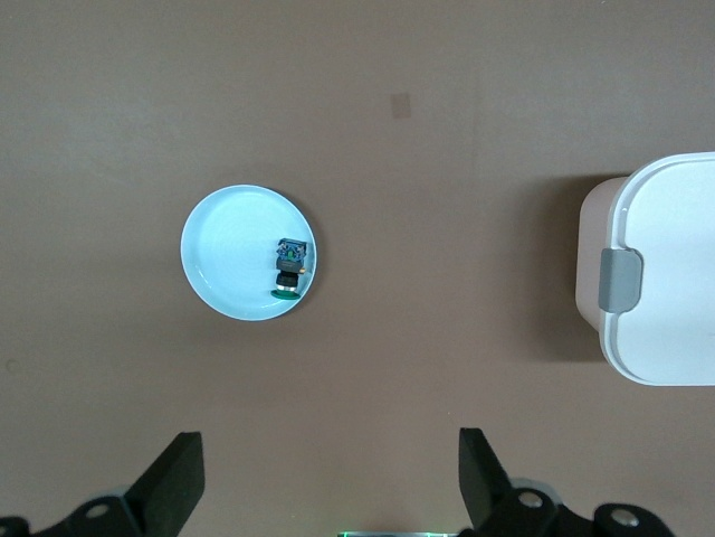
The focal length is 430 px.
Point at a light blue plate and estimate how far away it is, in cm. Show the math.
Location: (235, 229)
Edges: (202, 299), (294, 207)
Span in the image = √((294 − 202)² + (299 − 207)²) = 130 px
Actual span ≈ 18.2 cm
Depth = focal length × actual span / span in the image = 430 × 18.2 / 130 = 60.2 cm
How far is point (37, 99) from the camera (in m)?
0.571
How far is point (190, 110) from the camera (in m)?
0.563
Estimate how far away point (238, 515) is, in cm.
69.0
